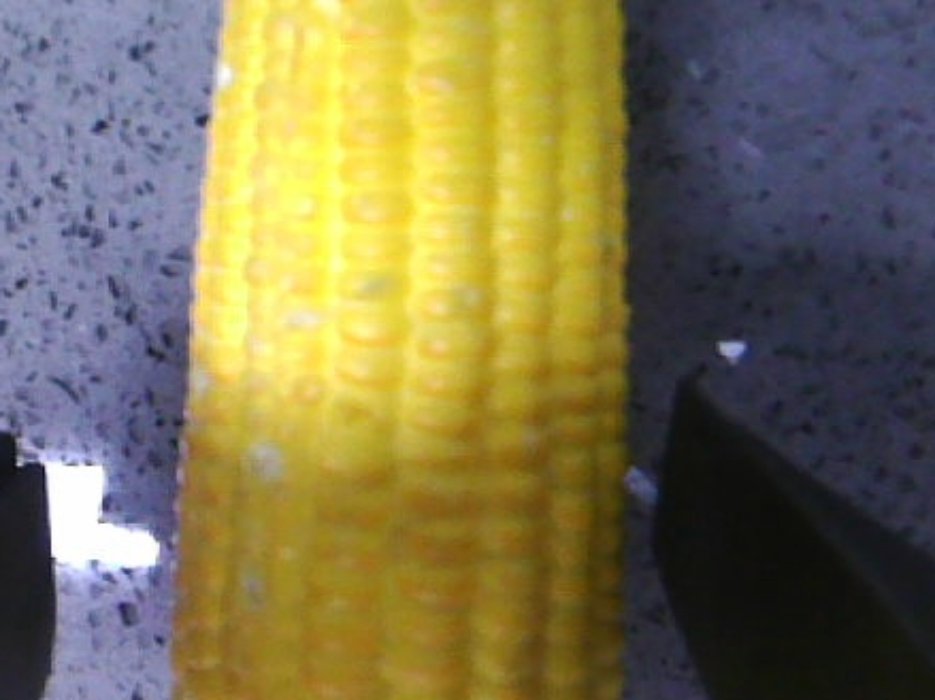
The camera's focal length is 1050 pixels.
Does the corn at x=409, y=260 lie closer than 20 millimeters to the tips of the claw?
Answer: no
